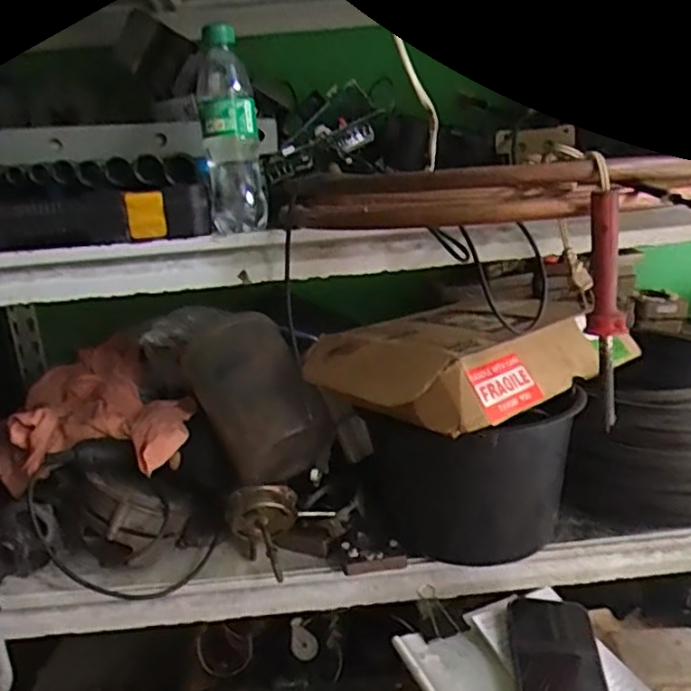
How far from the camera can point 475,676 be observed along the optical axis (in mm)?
622

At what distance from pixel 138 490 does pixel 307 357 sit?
250 millimetres

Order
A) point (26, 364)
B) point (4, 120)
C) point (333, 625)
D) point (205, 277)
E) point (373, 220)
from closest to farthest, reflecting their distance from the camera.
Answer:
point (373, 220) < point (205, 277) < point (4, 120) < point (333, 625) < point (26, 364)

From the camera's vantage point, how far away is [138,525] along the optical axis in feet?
2.426

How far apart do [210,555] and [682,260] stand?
88.3cm

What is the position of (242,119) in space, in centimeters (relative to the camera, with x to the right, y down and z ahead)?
(-9.7, -21.4, 62.4)

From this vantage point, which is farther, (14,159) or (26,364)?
(26,364)

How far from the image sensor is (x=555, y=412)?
2.226 ft

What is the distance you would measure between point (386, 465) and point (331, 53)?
57.7 centimetres

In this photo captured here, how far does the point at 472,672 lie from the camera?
62.5 centimetres

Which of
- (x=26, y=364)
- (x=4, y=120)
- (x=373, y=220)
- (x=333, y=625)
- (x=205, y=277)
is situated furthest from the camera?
(x=26, y=364)

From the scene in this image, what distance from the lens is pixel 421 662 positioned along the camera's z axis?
64.1 centimetres

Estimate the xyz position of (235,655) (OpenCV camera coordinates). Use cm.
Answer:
(-15.0, 42.3, 90.0)

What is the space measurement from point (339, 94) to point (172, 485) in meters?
0.513

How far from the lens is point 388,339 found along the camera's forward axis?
2.262ft

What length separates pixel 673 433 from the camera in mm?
760

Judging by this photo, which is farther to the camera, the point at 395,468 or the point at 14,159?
the point at 395,468

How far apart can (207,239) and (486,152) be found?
0.344 m

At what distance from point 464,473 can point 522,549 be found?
0.104 m

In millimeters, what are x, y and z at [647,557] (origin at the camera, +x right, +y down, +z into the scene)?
(348, 245, 759)

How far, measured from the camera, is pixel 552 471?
0.697m

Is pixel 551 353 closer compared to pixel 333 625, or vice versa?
pixel 551 353

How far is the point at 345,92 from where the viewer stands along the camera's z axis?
0.779 metres
